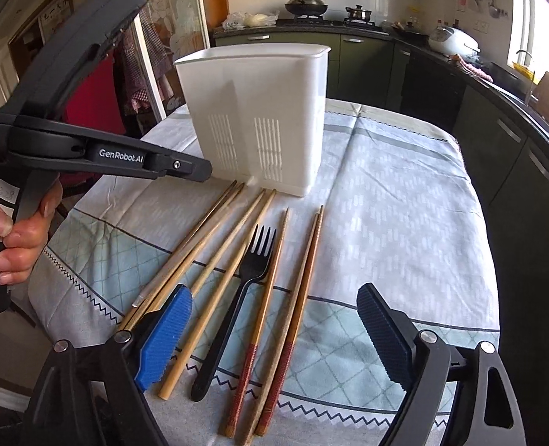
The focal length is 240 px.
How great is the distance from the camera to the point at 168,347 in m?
0.08

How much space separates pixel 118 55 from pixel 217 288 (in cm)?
133.7

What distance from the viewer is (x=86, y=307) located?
18.9 cm

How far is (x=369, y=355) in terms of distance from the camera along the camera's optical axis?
0.16 metres

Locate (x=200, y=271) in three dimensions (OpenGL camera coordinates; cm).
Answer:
(-7.1, -4.6, -21.7)

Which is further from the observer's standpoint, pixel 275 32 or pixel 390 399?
pixel 275 32

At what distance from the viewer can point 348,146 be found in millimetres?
329

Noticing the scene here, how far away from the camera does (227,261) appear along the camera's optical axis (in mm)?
222

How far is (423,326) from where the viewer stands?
0.17 metres

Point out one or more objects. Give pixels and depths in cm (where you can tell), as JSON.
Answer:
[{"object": "red-draped chair", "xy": [92, 92], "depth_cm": 71.2}, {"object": "black counter", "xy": [504, 119]}, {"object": "red-ended chopsticks", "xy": [282, 371], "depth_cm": 15.4}, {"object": "pale blue patterned cloth", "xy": [396, 212], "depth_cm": 24.7}, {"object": "black plastic fork", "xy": [242, 293], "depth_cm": 19.6}]

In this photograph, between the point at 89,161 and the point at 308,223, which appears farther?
the point at 308,223

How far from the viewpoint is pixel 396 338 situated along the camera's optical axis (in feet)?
0.24

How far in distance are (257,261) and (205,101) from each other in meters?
0.16

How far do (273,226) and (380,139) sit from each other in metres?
0.24

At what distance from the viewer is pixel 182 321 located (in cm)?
10.1

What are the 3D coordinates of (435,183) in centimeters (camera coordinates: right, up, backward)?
(22.5, 5.6, -27.4)

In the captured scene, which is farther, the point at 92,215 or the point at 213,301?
the point at 92,215

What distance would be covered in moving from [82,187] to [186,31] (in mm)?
1010
